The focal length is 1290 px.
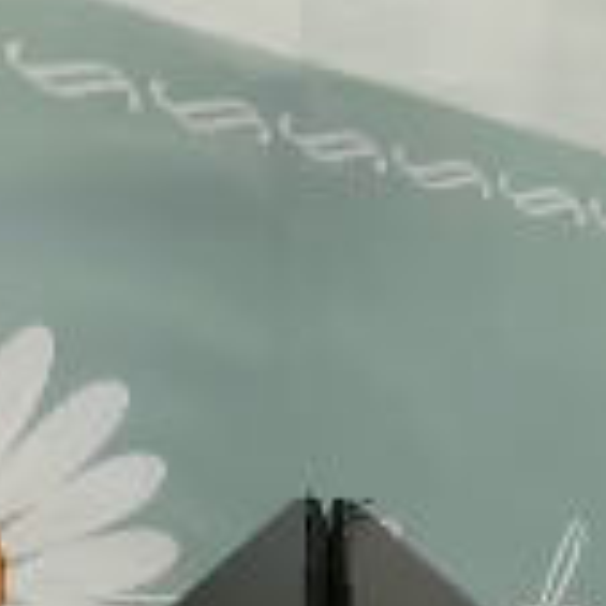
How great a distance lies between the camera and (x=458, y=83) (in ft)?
1.17

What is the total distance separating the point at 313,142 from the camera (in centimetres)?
33.1

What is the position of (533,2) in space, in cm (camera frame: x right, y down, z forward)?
(6.6, -8.6, 37.0)

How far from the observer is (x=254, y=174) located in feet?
1.06

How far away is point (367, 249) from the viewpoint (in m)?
0.34

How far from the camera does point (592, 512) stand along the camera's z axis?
1.227ft

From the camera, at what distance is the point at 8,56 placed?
291 mm

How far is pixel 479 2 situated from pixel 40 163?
138 millimetres

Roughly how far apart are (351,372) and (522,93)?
98 millimetres

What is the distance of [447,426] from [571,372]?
0.155 feet

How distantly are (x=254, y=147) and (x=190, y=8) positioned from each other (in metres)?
0.04

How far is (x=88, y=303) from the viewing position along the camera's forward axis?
298 mm

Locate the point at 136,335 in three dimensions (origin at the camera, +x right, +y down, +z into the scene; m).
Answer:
(-0.039, 0.008, 0.303)

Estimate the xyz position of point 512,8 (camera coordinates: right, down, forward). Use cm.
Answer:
(5.9, -8.4, 36.6)

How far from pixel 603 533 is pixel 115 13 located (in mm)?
203

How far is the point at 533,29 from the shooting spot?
37.0cm

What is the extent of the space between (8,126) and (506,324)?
0.488ft

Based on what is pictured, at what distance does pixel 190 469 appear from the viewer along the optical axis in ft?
1.01
